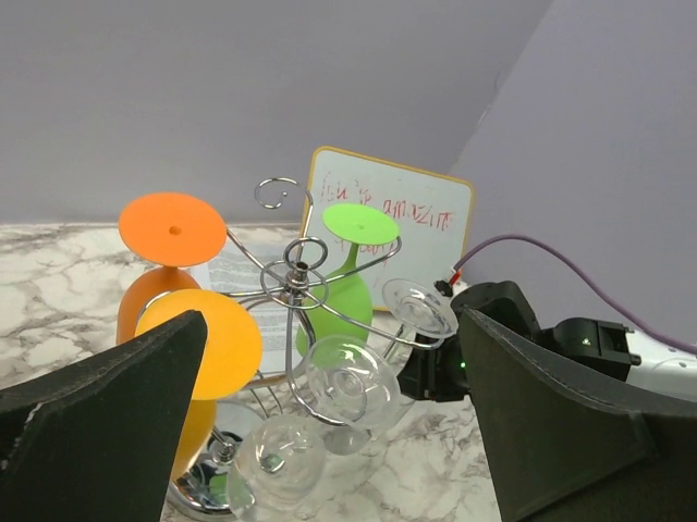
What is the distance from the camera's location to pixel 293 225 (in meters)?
0.96

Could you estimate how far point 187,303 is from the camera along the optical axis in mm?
268

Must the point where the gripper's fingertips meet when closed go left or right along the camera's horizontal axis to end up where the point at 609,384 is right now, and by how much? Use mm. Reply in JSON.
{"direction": "right", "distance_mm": 58}

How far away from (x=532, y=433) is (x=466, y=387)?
436mm

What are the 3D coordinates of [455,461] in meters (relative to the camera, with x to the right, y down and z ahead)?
(0.162, 0.305, 0.662)

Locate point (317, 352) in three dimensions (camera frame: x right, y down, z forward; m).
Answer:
(-0.023, 0.057, 0.279)

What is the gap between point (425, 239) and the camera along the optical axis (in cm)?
84.3

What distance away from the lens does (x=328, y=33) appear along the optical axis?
0.69 meters

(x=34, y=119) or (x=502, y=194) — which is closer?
(x=34, y=119)

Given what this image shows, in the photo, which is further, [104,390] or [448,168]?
[448,168]

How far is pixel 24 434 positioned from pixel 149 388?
0.04 metres

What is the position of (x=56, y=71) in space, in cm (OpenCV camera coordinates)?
(-39.1, -25.8, 55.7)

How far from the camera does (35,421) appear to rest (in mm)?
69

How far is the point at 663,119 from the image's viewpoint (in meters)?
0.71

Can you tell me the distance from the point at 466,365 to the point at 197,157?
71.4 cm

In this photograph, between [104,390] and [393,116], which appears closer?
[104,390]

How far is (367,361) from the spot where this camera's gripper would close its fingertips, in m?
0.14

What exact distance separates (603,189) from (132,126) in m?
0.84

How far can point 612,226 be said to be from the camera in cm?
79.7

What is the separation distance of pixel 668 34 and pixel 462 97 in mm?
370

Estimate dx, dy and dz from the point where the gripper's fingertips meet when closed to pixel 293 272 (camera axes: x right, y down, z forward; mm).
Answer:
(-39, -14, 186)

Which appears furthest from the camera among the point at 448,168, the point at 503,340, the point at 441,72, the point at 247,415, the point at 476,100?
the point at 448,168

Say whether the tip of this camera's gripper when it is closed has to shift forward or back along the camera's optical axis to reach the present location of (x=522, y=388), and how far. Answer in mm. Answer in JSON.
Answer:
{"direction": "back", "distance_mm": 52}

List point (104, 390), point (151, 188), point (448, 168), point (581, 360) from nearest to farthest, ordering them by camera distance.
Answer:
1. point (104, 390)
2. point (581, 360)
3. point (151, 188)
4. point (448, 168)

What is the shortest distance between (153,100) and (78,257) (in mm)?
275

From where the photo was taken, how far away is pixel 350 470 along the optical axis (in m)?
0.59

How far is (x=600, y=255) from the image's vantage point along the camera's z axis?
2.683 feet
